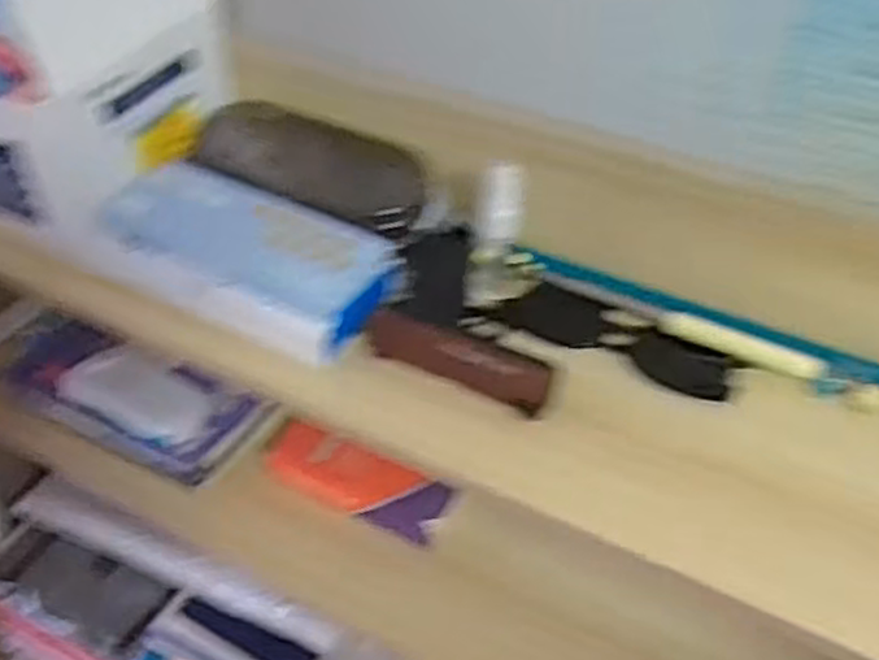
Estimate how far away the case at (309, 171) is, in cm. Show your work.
Endpoints: (205, 119), (427, 203)
Physical size ≈ 15.6 cm
Size in the image = √((427 - 205)² + (203 - 119)²) = 237 px
Focal length ≈ 960 px
Depth = focal length · physical size / size in the image = 960 · 15.6 / 237 = 63.2 cm
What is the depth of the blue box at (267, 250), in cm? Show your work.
Endpoints: (103, 206), (373, 310)
Physical size ≈ 17.9 cm
Size in the image = √((373 - 103)² + (310 - 206)²) = 289 px
Depth = focal length · physical size / size in the image = 960 · 17.9 / 289 = 59.5 cm
